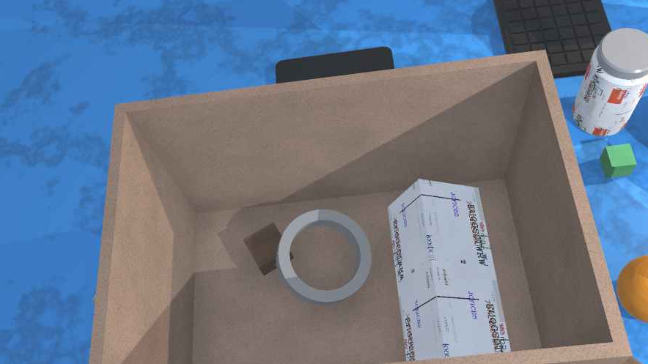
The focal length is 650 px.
The z-distance from the camera to the jar @ (614, 81) is 66.6 centimetres.
The z-distance from the camera to pixel (481, 53) is 83.1 centimetres.
The z-distance from the camera to pixel (421, 250) is 63.0 centimetres.
